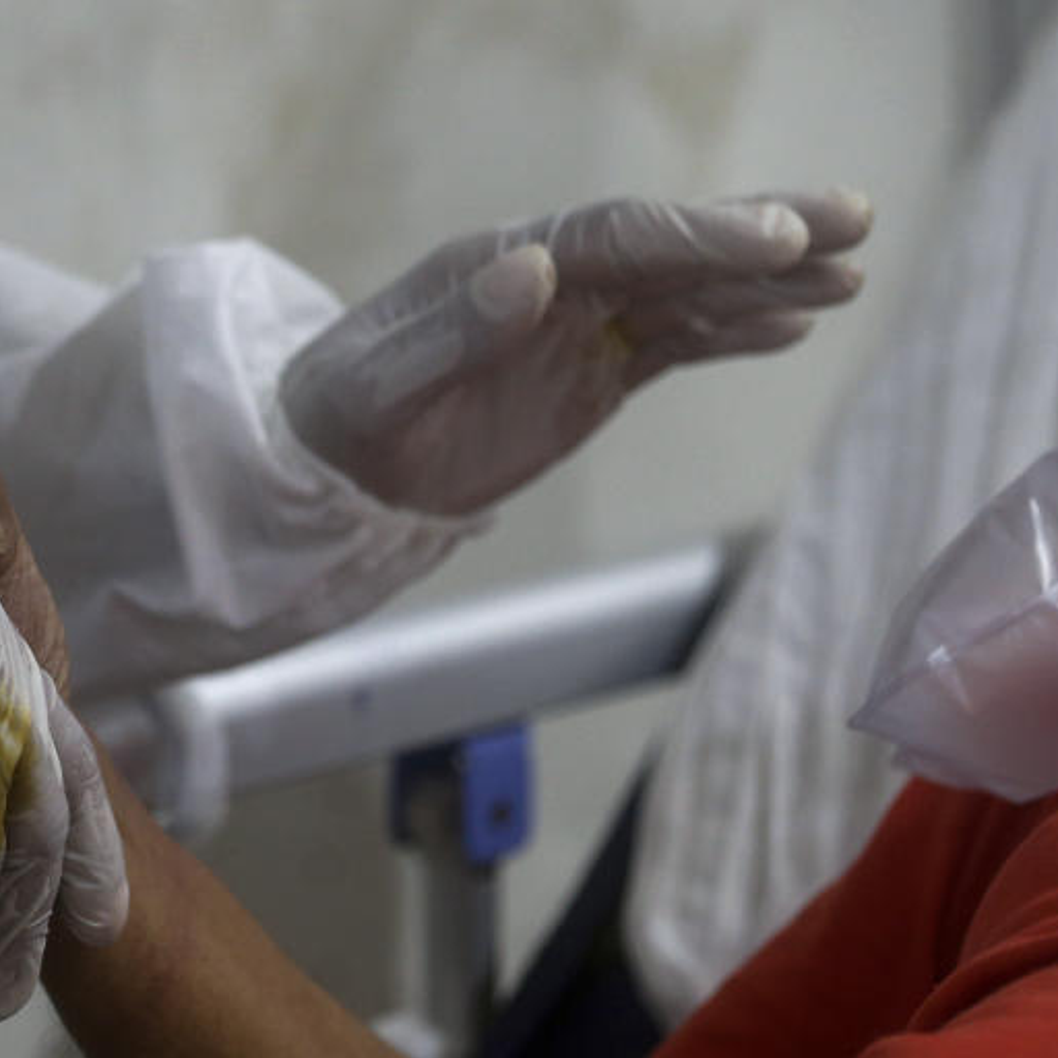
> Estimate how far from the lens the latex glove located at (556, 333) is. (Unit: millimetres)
968
